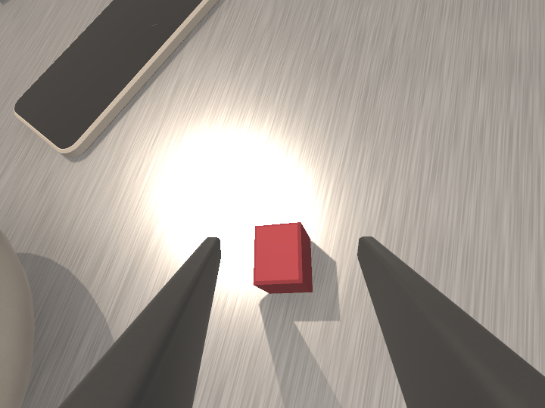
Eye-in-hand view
The point at (272, 109) is less than 0.3 meters from camera, true?
a: No
b: Yes
Answer: b
The phone at (105, 69) is less than 0.1 meters from camera, true?
a: Yes
b: No
Answer: b
The block at (282, 258) is less than 0.08 meters from camera, true?
a: Yes
b: No
Answer: b
The point at (265, 148) is less than 0.07 meters from camera, true?
a: Yes
b: No
Answer: b
The point at (400, 22) is less than 0.1 meters from camera, true?
a: No
b: Yes
Answer: a
The point at (146, 44) is less than 0.14 meters from camera, true?
a: No
b: Yes
Answer: a
distance the block at (282, 258) and the phone at (105, 69)
a: 0.045 meters
b: 0.171 meters
c: 0.071 meters
d: 0.110 meters
Answer: b
